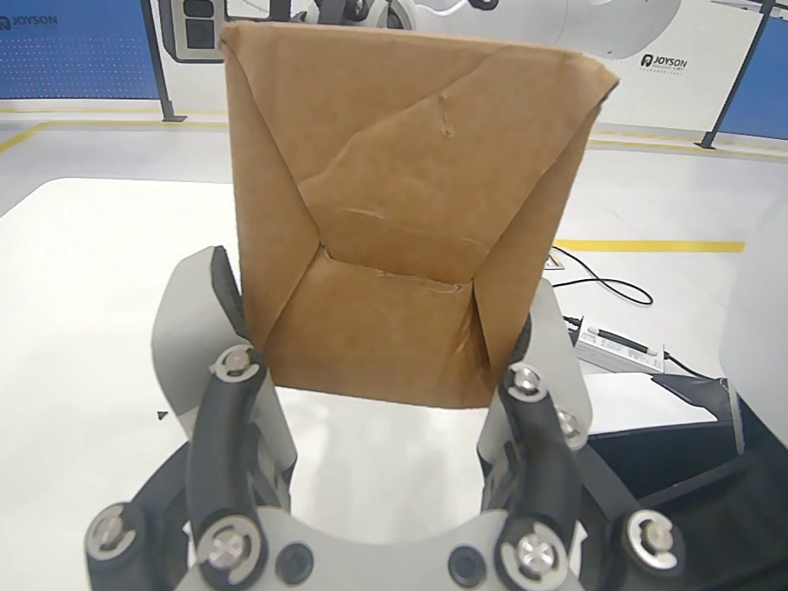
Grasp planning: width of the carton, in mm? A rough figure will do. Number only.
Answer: 74
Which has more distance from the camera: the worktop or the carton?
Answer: worktop
